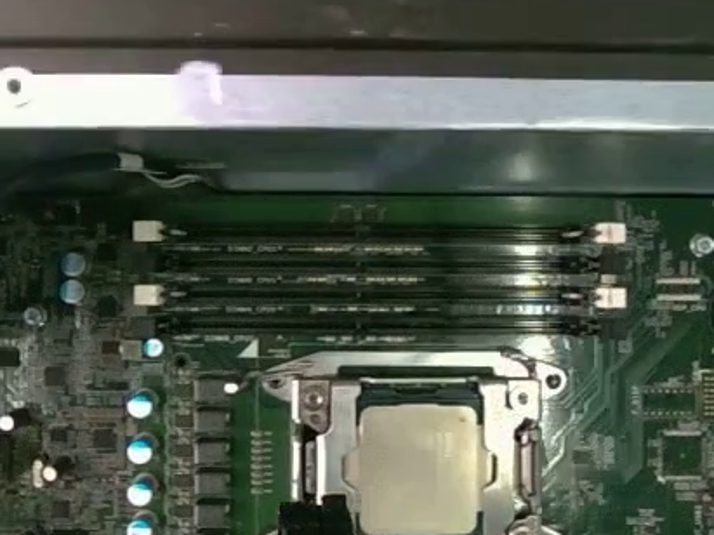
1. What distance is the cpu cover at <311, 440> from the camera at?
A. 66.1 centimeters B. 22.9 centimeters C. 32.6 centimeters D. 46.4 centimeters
B
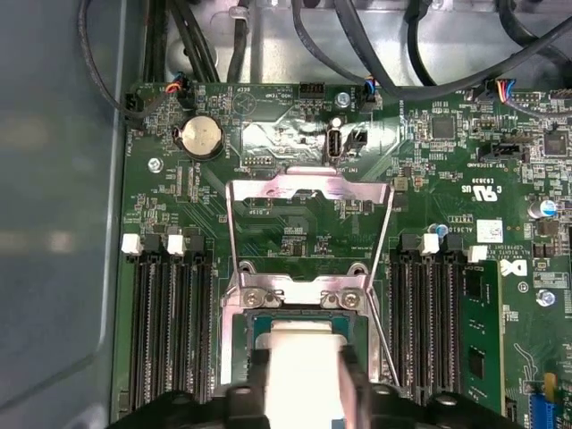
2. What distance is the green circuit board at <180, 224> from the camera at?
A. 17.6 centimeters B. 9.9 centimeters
A
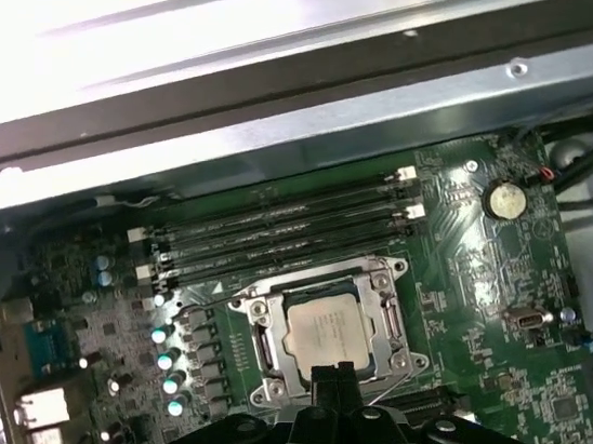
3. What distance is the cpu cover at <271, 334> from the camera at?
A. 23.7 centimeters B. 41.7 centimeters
A
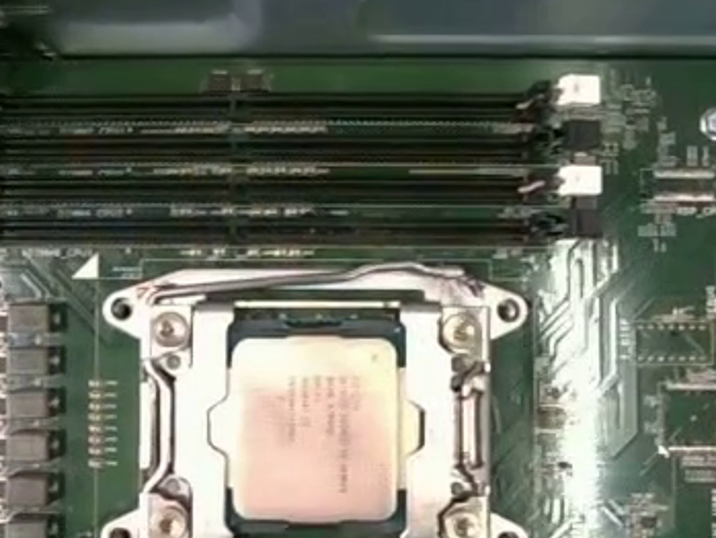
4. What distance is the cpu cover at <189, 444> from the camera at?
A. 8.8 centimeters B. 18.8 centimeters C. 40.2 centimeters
B
